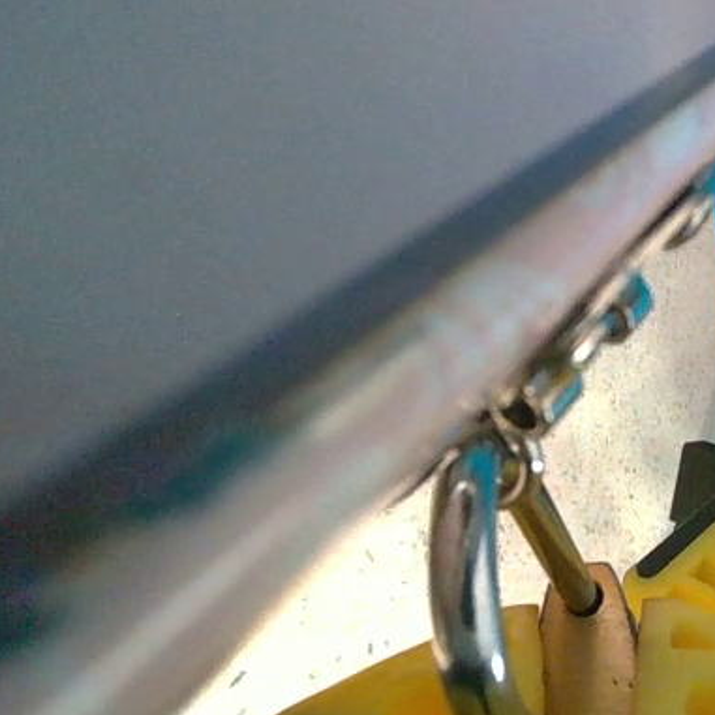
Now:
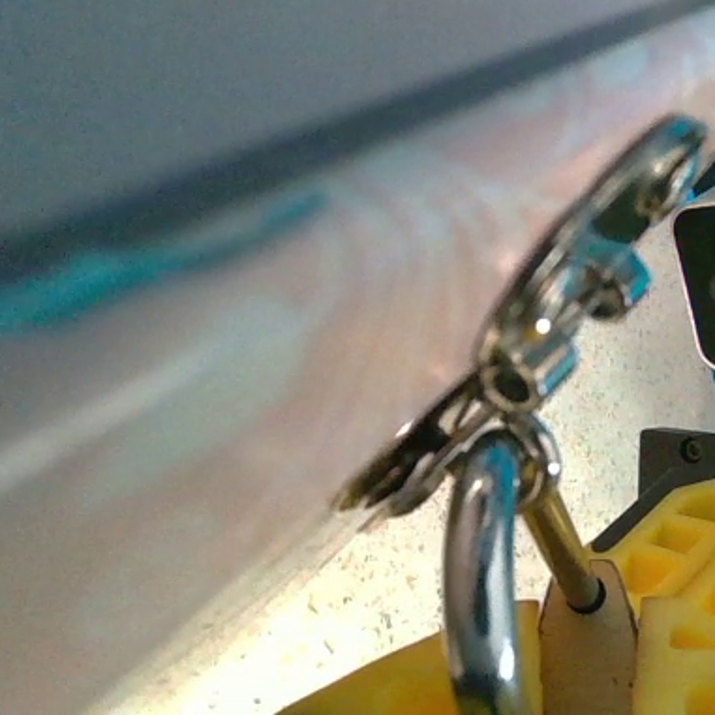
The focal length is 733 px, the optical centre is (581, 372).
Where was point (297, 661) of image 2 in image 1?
[346, 559]
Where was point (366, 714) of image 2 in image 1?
on the gripper
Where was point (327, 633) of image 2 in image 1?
[374, 537]
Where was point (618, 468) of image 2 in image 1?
[641, 416]
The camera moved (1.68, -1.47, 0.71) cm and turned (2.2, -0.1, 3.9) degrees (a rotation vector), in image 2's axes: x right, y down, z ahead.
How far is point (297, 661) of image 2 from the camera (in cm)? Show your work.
Same point in image 1: (346, 559)
Lens distortion: small
Corrected for the turn = (346, 559) rotated by (-2.2, 0.1, -3.9) degrees = (359, 605)
Disparity in x = 359 − 297 = 62 px
Pixels from centre = 359 − 581 = -222 px
Depth = (focal length × move right − pixels from centre × move ahead) / disparity = (733 × 1.68 − (-222) × 0.71) / 62 = (1231.44 − (-157.62)) / 62 = 1389.06 / 62 = 22.4 cm
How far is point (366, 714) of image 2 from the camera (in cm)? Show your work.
Same point in image 1: it moves with the camera, so can't triangulate
Depth by eye ≈ 6.4 cm
